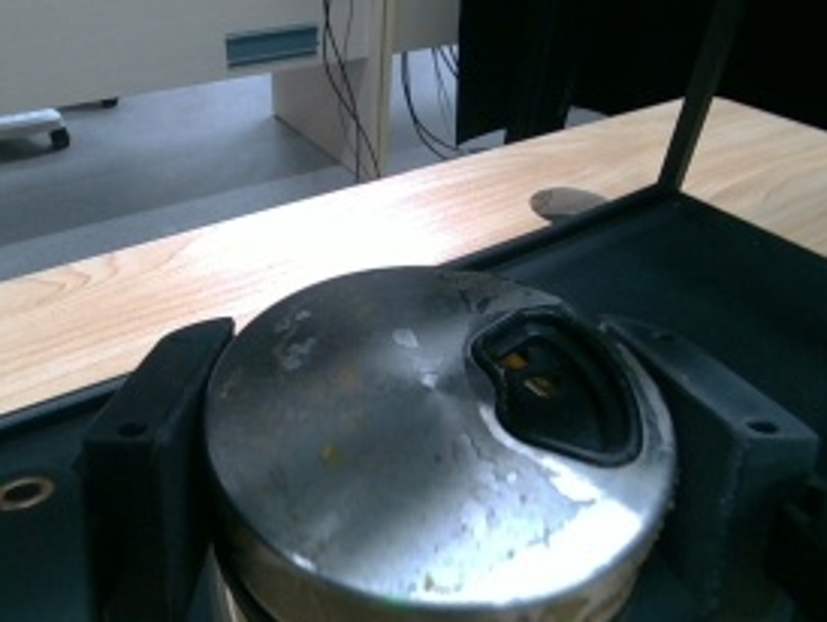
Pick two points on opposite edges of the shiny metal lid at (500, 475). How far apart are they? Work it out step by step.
Actual size ≈ 4.9 cm
Opposite edges: (215, 475), (671, 475)
Size in pixels = 671 - 215 = 456 px
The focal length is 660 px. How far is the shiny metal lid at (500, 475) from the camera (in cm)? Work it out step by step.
Distance = focal length × actual size / size in pixels = 660 × 4.9 / 456 = 7.1 cm
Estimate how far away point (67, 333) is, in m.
0.276
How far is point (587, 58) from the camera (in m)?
1.373
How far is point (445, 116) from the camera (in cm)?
190.0
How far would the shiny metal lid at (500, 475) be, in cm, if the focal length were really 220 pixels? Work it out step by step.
Distance = focal length × actual size / size in pixels = 220 × 4.9 / 456 = 2.4 cm
